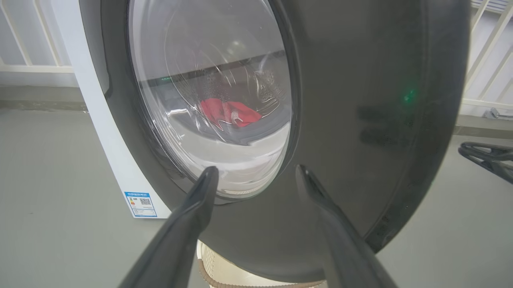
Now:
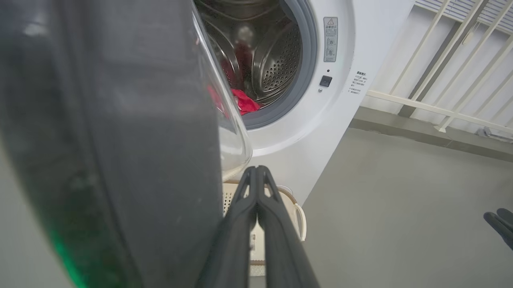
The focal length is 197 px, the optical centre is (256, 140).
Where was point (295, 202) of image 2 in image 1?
hidden
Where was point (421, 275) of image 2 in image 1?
[461, 275]
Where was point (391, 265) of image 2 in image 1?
[428, 269]
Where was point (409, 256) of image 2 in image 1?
[445, 256]
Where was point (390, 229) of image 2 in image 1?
[419, 229]
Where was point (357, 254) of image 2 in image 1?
[389, 262]
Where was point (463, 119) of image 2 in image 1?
[469, 103]
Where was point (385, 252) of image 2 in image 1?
[418, 255]
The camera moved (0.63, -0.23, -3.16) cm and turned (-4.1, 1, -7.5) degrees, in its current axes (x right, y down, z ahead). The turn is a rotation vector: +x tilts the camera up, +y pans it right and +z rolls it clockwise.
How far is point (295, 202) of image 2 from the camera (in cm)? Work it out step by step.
Same point in image 1: hidden, so can't triangulate
Estimated depth: about 58.5 cm
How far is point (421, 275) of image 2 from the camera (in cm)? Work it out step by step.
Same point in image 1: (461, 275)
Lens distortion: too large to triangulate
Estimated depth: about 61.4 cm
